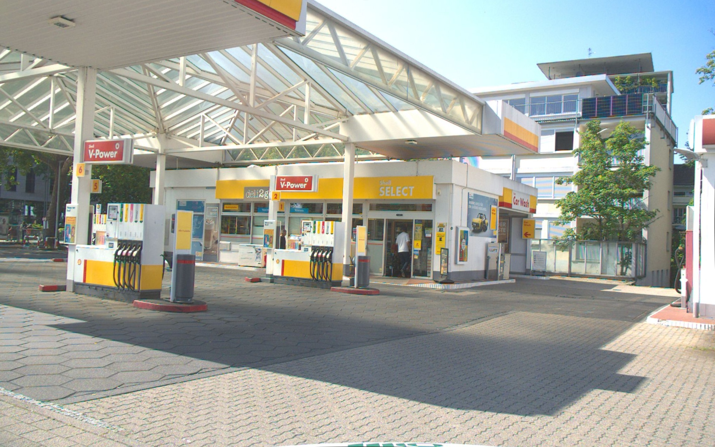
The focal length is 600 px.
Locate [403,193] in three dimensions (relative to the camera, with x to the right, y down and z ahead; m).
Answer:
(1.52, -0.96, 22.51)

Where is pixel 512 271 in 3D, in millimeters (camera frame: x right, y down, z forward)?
(7614, 2518, 30682)

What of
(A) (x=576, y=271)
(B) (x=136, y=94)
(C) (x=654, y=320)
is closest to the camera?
(C) (x=654, y=320)

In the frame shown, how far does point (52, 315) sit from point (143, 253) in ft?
8.50

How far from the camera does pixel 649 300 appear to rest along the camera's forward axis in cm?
1871

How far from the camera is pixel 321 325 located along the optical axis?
10486 millimetres

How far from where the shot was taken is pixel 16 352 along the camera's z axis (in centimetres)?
684

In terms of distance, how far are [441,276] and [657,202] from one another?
23.1 meters

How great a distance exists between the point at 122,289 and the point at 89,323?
328cm

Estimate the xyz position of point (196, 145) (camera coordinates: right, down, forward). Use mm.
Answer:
(-8475, -3614, 30567)

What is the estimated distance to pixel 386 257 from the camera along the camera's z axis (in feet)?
76.4

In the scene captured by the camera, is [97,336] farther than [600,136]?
No

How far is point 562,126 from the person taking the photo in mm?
37839

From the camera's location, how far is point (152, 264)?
488 inches

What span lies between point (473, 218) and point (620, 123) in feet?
47.7

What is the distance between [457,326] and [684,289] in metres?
7.88

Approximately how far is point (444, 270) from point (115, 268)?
11.8 meters

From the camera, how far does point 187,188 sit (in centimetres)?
2924

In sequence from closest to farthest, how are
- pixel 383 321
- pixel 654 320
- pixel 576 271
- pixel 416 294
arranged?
pixel 383 321, pixel 654 320, pixel 416 294, pixel 576 271

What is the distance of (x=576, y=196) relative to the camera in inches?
1328

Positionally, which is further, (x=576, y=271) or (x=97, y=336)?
(x=576, y=271)

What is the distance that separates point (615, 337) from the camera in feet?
35.0

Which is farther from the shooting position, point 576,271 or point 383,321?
point 576,271
